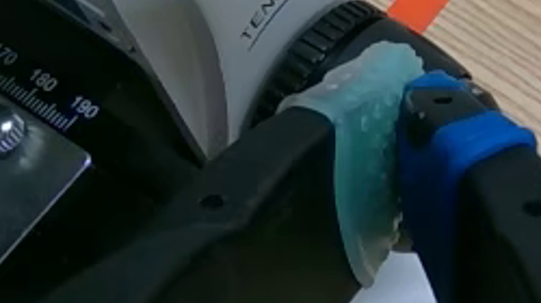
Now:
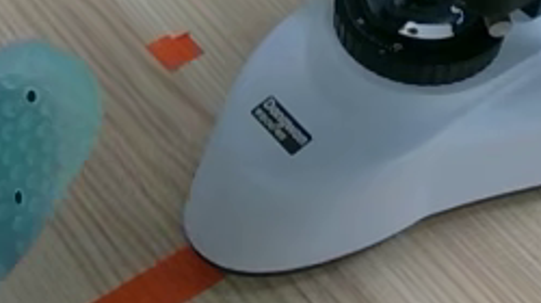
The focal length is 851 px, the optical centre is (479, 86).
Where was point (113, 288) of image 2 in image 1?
out of view
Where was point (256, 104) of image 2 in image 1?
out of view
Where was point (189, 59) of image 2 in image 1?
out of view
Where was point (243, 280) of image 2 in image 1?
out of view
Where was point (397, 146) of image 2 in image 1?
out of view
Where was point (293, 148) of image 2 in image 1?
out of view
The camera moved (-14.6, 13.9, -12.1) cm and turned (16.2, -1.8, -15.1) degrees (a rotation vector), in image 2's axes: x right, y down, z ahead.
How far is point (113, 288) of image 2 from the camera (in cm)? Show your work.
In image 1: out of view, so can't triangulate
Depth by eye ≈ 30.8 cm
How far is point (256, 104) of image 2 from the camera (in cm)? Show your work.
In image 1: out of view, so can't triangulate
Depth by eye ≈ 30.5 cm
